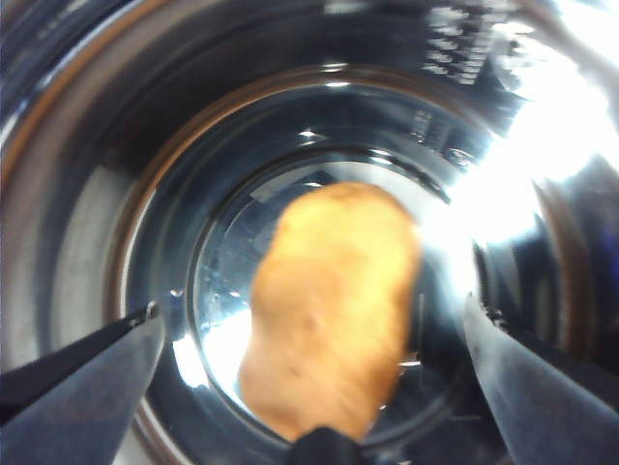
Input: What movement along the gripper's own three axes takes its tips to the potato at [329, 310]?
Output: Roughly 0.4 cm to the right, 0.3 cm up and 0.1 cm back.
